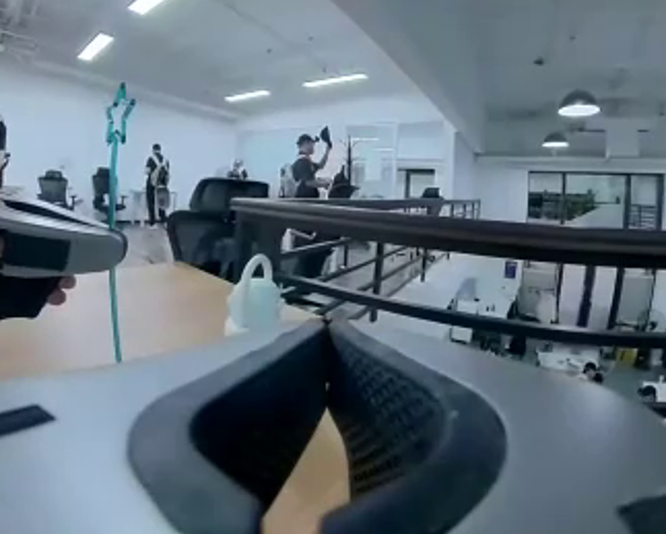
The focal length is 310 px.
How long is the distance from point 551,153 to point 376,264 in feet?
17.684

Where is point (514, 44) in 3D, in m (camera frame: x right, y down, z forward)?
(2.647, -2.958, 3.220)

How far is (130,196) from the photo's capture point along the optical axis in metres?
5.263

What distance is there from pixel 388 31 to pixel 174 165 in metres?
5.482

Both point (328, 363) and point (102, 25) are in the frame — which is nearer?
point (328, 363)

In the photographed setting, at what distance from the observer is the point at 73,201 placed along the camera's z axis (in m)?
4.612

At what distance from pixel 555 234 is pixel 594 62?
544.9 centimetres

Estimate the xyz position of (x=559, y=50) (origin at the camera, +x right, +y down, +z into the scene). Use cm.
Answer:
(338.9, -287.7, 313.4)

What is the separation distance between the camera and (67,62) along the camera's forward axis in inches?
145.66

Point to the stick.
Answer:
[116, 316]

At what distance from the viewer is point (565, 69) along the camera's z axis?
357.2cm

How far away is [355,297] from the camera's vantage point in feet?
2.879

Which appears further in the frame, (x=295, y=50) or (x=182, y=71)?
(x=182, y=71)

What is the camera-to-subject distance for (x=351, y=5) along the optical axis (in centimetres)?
133.7

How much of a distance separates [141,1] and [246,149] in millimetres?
3843

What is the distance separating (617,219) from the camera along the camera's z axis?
4.824 meters

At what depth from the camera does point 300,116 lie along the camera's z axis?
5258 millimetres

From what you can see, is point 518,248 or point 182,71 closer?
point 518,248
